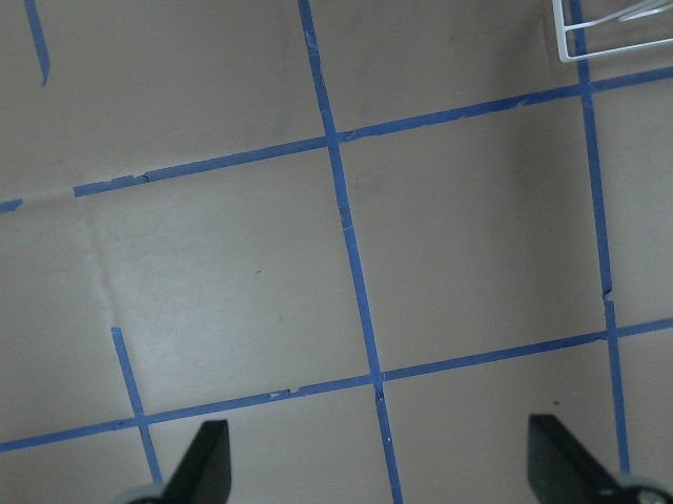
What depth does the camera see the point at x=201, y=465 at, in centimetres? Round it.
12 centimetres

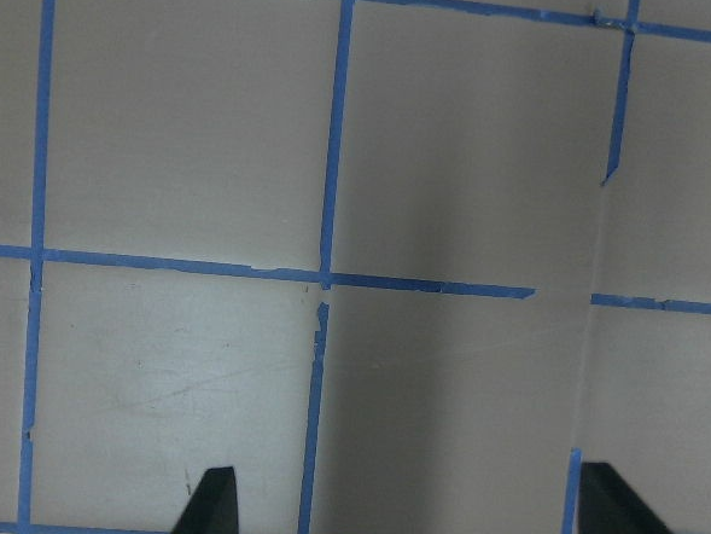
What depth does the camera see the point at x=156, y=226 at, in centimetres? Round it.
47 centimetres

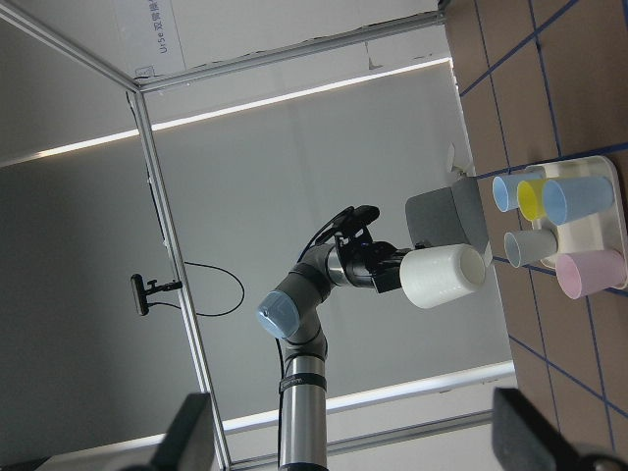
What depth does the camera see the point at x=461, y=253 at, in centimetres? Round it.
59 centimetres

